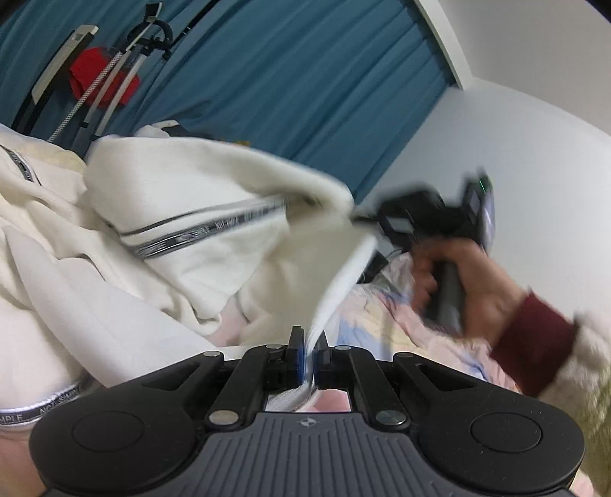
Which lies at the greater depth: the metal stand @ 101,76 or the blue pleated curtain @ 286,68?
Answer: The blue pleated curtain is further away.
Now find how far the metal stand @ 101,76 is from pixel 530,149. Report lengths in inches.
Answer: Close to 105.1 inches.
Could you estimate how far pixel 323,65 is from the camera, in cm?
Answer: It's 153.1 centimeters away.
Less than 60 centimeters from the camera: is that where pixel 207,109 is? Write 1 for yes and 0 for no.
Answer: 0
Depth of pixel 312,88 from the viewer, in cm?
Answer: Looks like 160.8 centimeters.
